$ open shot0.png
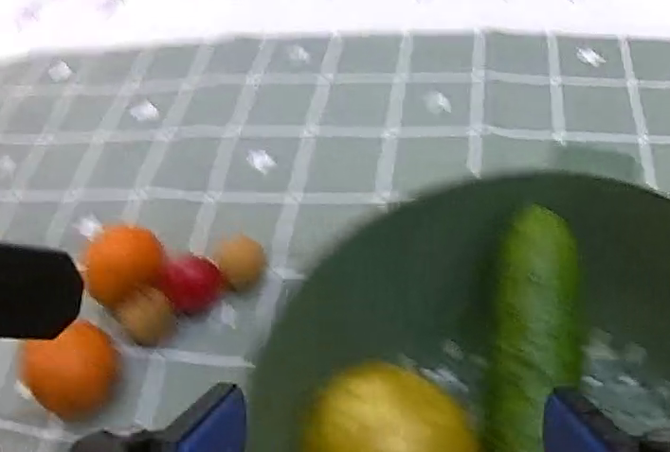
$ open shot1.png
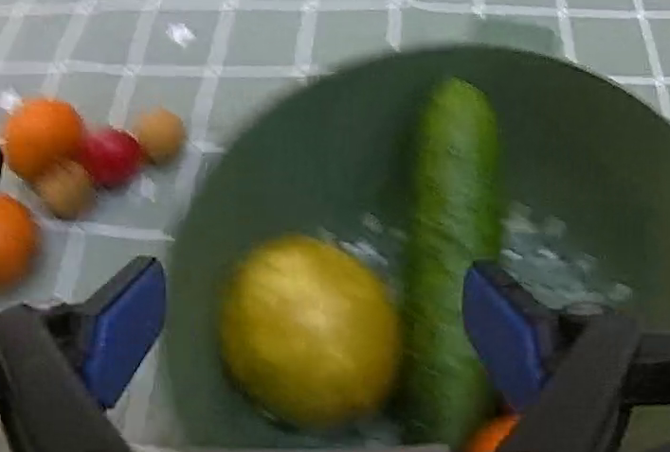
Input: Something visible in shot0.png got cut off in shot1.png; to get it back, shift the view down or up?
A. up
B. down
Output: A
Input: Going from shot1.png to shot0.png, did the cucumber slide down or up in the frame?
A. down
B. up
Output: A
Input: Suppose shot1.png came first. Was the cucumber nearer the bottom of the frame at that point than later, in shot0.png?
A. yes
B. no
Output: B
